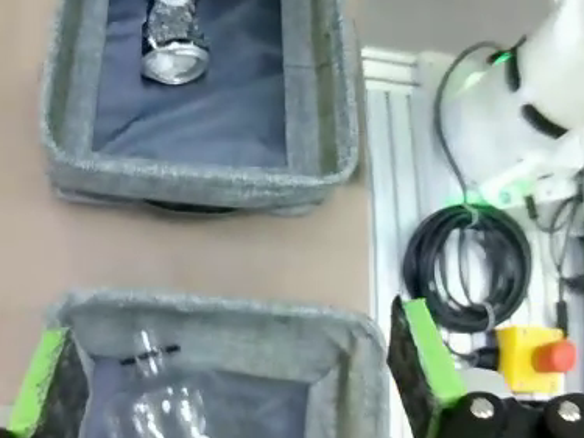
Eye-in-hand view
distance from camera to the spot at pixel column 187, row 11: 43.3 cm
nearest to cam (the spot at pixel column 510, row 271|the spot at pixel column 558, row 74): the spot at pixel column 558, row 74
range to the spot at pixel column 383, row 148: 66.7 cm
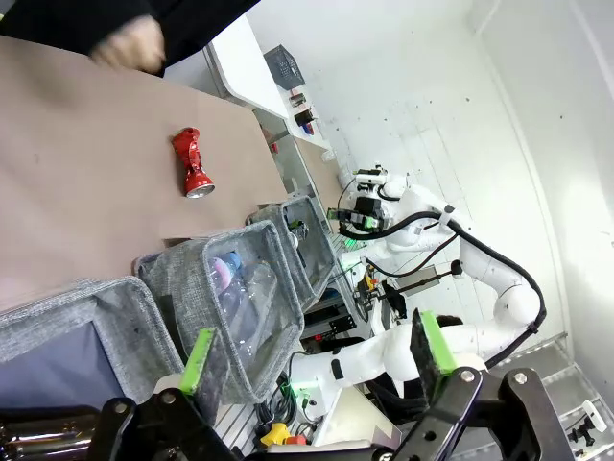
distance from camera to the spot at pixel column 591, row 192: 214.5 cm
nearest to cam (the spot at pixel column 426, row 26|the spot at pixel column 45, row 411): the spot at pixel column 45, row 411
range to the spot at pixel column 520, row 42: 229.0 cm
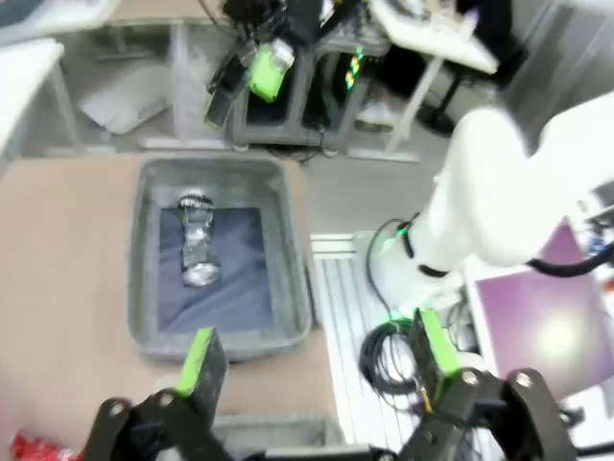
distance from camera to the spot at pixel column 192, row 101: 154.0 cm
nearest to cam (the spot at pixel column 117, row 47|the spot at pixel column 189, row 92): the spot at pixel column 189, row 92
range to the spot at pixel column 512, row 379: 8.6 cm
